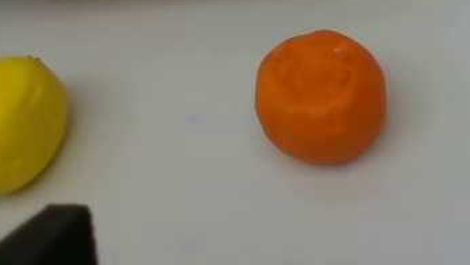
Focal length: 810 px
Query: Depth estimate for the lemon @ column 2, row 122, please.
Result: The lemon @ column 2, row 122 sits about 43.8 cm away.
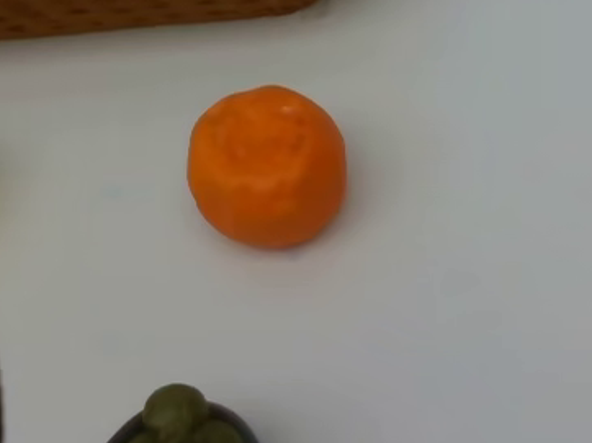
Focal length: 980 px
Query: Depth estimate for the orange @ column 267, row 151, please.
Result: The orange @ column 267, row 151 sits about 41.9 cm away.
